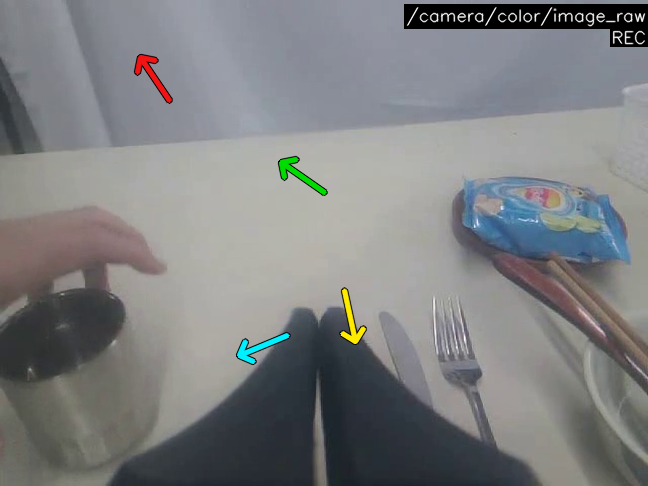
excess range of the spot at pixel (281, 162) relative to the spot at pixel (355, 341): 535 mm
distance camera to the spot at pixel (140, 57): 730 mm
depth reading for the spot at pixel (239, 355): 359 mm
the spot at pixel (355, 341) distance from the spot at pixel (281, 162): 546 mm
